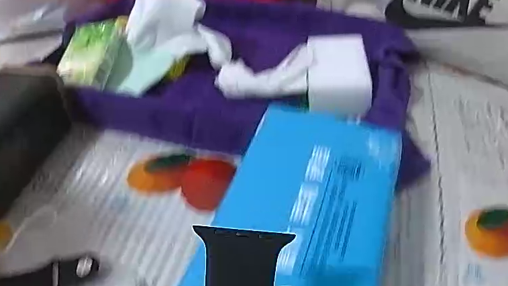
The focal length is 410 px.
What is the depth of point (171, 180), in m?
0.301
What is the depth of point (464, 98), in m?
0.351
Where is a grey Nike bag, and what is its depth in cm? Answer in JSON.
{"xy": [497, 3], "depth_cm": 31.7}
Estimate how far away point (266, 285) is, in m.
0.115
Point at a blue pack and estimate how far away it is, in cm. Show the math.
Location: (315, 176)
Endpoints: (215, 215), (383, 251)
Apparent size = √((383 − 215)² + (251 − 215)²) = 172 px
True size ≈ 8.4 cm
Depth = focal length × true size ÷ apparent size = 410 × 8.4 ÷ 172 = 20.0 cm
